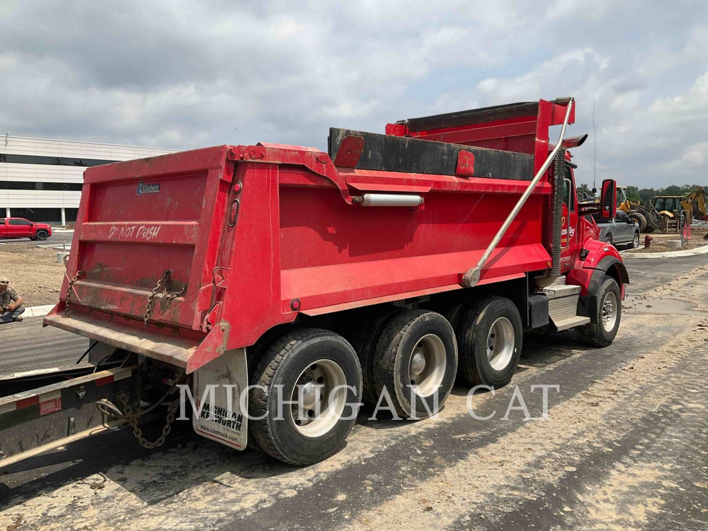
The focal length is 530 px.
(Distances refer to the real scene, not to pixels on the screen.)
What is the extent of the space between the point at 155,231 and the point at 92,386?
1.19 metres

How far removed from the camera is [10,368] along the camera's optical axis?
656 cm

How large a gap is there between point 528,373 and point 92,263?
16.1 ft

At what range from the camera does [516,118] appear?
21.6ft

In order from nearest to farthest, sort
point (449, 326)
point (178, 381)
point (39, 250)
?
point (178, 381) → point (449, 326) → point (39, 250)

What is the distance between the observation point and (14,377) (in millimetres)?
4094

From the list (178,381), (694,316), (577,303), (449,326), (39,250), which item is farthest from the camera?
(39,250)

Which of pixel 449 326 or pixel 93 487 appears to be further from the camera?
pixel 449 326

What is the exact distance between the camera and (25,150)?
59281 mm

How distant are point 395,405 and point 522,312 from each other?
2542 millimetres

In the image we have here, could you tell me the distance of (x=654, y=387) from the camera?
5.78 metres

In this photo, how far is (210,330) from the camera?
11.3 feet

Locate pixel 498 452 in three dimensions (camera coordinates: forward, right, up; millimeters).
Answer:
(4191, 1137, -1469)

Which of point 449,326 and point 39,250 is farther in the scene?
point 39,250

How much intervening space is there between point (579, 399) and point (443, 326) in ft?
5.62

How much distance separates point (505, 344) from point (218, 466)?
3.46 metres

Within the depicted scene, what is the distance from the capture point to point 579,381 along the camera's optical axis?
606 cm

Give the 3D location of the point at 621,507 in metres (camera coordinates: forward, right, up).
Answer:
(3.39, 1.70, -1.54)

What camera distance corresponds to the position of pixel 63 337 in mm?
8422

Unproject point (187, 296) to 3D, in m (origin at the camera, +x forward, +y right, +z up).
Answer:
(3.60, -1.13, -0.21)

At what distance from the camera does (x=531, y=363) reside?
691cm

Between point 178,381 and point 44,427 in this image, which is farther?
point 178,381

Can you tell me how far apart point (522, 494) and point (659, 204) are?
41426 millimetres
